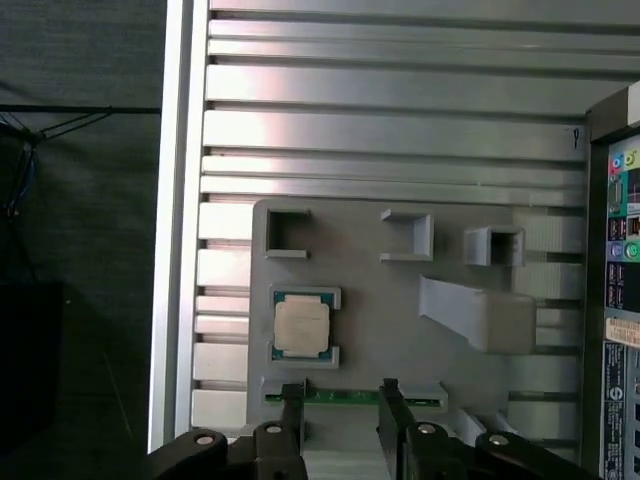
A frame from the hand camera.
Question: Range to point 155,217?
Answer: 120.5 cm

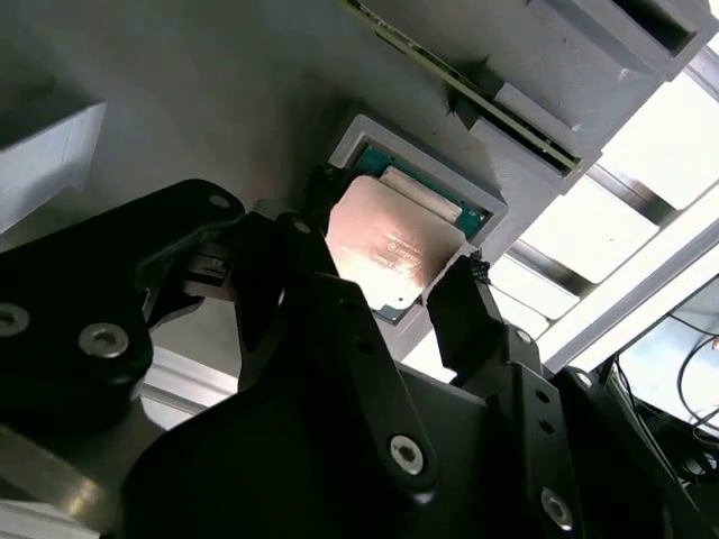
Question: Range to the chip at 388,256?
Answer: 14.9 cm

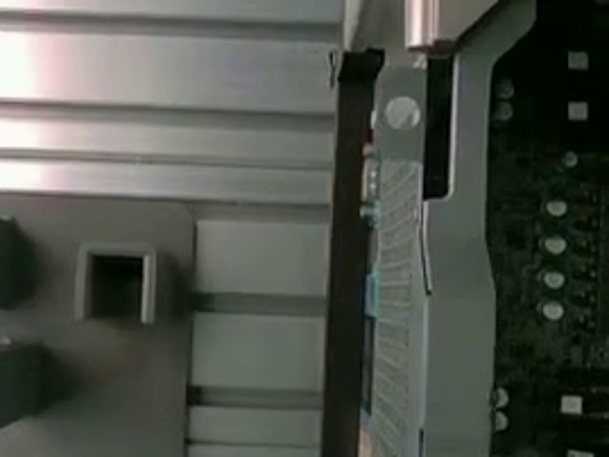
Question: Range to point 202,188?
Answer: 38.8 cm

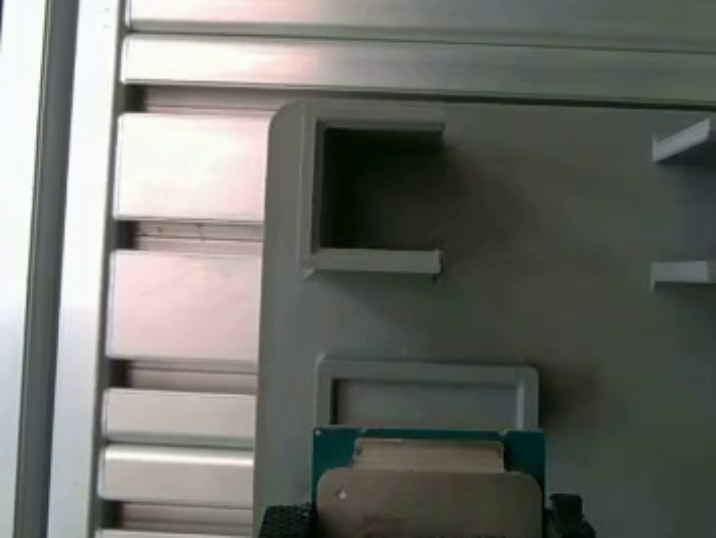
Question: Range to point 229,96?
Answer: 23.5 cm

